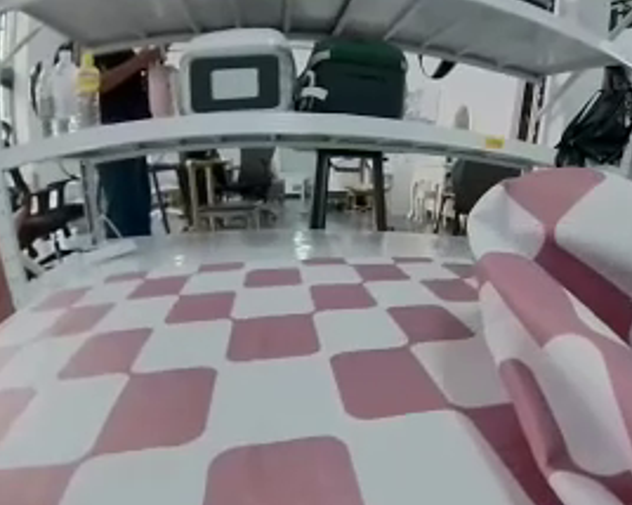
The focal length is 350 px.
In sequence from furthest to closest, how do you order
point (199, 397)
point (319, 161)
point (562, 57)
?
1. point (319, 161)
2. point (562, 57)
3. point (199, 397)

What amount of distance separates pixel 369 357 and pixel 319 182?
1815mm

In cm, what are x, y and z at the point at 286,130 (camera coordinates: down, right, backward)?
(-30.9, -7.9, -95.8)

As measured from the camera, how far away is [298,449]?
159 millimetres

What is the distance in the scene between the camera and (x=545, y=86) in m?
1.513

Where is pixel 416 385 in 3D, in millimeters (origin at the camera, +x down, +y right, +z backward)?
(83, 62, -209)

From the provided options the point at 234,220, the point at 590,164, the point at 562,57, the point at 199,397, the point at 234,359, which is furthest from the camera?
the point at 234,220

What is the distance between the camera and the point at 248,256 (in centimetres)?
113.1

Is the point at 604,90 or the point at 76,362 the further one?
the point at 604,90

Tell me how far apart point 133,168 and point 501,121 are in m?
3.606

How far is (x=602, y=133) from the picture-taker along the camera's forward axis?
994 mm

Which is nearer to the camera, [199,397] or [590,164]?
[199,397]

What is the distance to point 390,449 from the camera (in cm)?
15.3

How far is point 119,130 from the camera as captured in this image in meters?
0.917

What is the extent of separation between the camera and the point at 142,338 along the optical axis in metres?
0.302

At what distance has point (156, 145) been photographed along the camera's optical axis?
1.054 metres

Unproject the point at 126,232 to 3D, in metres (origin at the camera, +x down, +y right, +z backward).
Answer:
(-0.132, -0.913, -1.758)

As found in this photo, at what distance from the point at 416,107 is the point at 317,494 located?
225.99 inches

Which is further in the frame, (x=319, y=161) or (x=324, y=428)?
(x=319, y=161)

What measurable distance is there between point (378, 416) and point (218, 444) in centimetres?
8.8

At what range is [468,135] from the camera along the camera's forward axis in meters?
1.007

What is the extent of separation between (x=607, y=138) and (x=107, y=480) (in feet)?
4.755

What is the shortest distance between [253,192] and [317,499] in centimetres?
473.4
